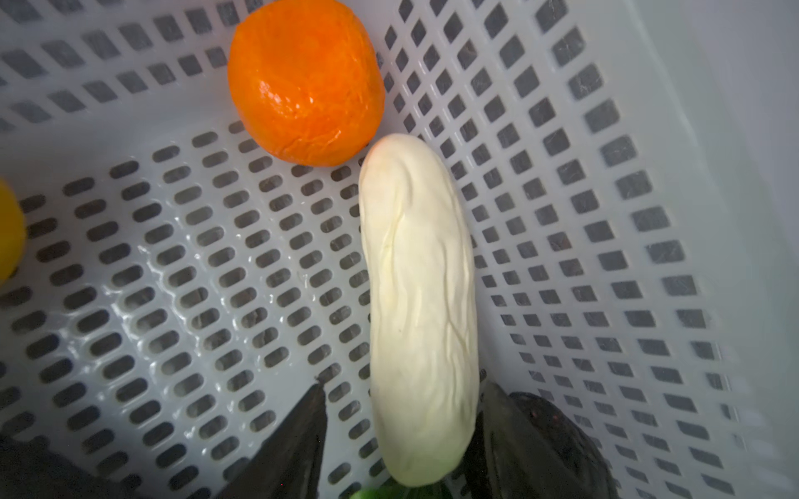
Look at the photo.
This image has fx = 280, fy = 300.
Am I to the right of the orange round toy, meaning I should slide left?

Yes.

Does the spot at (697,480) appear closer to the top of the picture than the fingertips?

No.

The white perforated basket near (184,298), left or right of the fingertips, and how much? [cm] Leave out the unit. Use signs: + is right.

-9.4

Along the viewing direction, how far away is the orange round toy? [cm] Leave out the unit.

9.6

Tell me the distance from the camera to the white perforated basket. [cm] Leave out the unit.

12.2

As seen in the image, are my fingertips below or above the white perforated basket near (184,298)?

Below.

